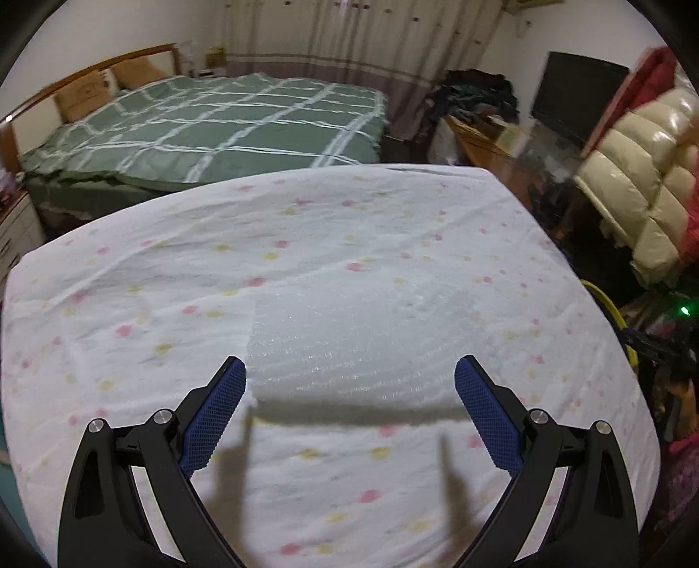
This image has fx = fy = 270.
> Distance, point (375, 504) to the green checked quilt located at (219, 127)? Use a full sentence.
The vector from point (375, 504) to the green checked quilt located at (219, 127) has a length of 1.085 m.
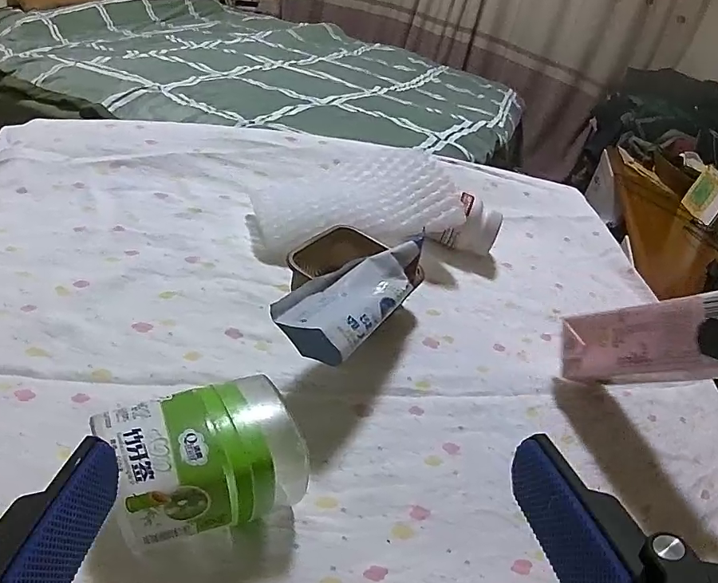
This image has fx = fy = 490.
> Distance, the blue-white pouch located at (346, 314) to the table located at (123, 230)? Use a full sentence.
The vector from the blue-white pouch located at (346, 314) to the table located at (123, 230) has a length of 0.182 m.
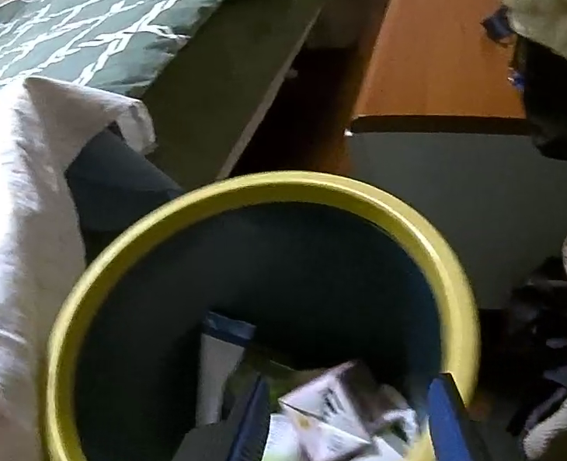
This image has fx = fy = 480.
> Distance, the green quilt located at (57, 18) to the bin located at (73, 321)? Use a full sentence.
The vector from the green quilt located at (57, 18) to the bin located at (73, 321) has a length of 1.695 m.
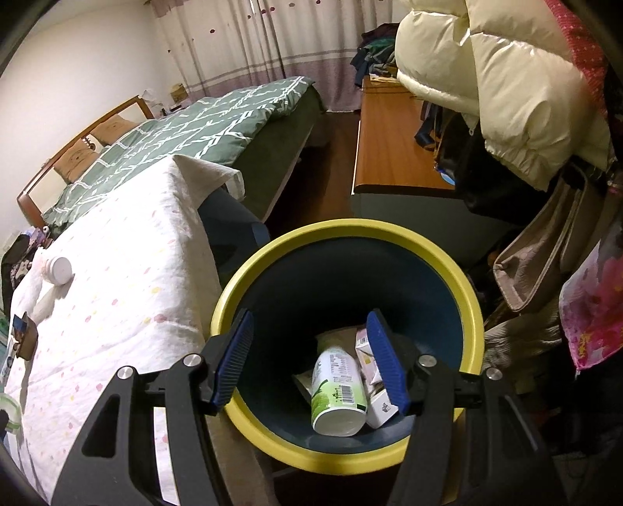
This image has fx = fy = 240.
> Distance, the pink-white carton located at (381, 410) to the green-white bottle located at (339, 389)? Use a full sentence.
The vector from the pink-white carton located at (381, 410) to the green-white bottle located at (339, 389) has a length of 0.062 m.
